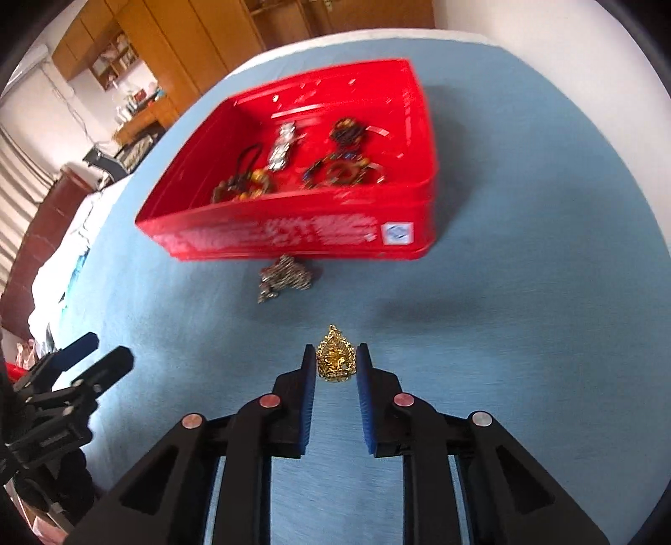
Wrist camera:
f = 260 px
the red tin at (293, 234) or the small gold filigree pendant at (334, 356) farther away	red tin
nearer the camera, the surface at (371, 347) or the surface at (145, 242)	surface at (371, 347)
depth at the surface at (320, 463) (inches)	5
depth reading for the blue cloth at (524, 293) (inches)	5
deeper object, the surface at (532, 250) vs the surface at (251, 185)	surface at (251, 185)
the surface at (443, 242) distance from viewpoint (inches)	7
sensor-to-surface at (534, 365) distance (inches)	5
